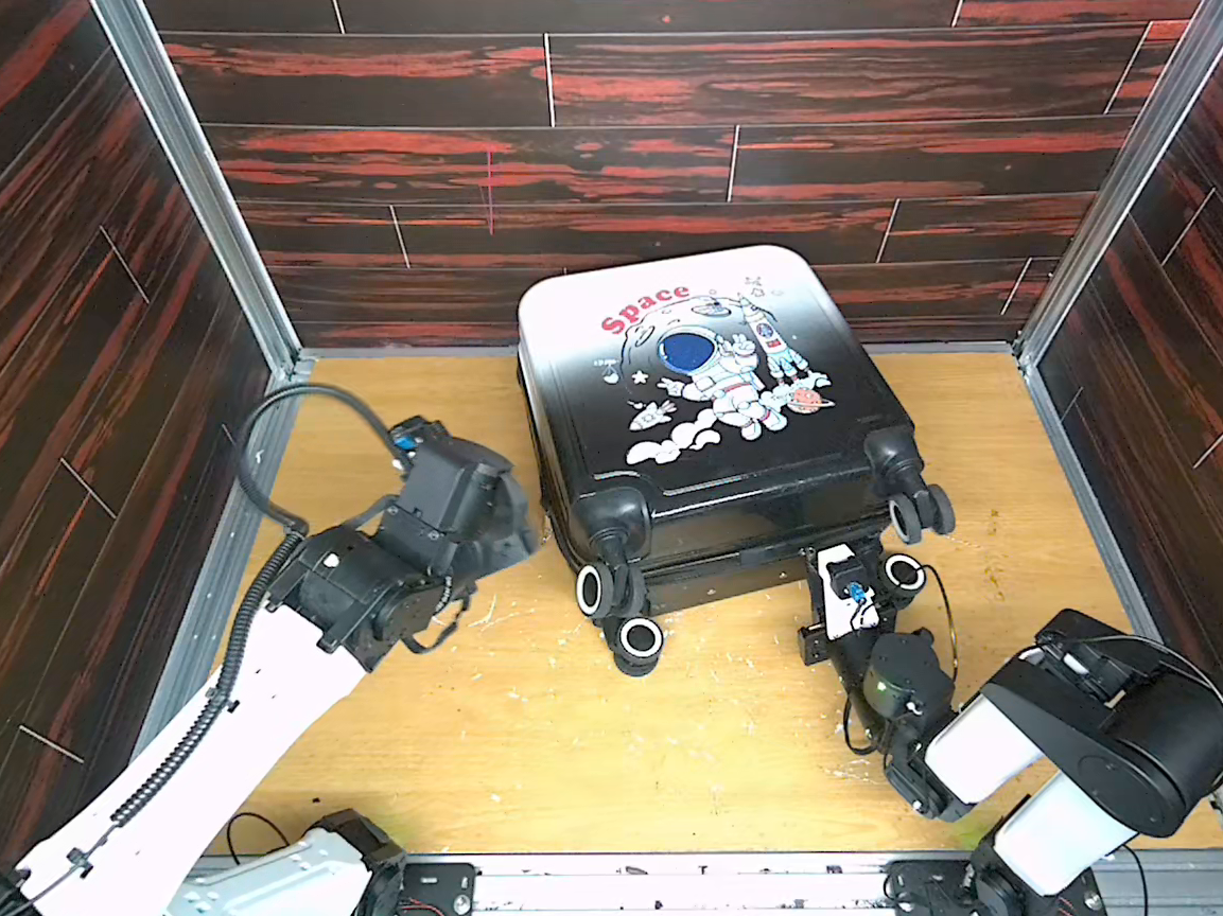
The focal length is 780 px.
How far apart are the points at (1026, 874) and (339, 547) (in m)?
0.595
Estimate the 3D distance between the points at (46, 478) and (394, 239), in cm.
51.4
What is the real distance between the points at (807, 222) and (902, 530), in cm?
46.0
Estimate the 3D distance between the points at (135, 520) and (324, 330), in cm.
44.1
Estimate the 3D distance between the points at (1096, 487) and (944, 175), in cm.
49.8
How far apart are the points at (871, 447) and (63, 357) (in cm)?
82.0
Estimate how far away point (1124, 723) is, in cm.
47.9
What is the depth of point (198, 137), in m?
0.972
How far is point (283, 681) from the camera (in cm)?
44.3
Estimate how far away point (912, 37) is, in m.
0.874
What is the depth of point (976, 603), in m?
0.963
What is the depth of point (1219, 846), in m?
0.796
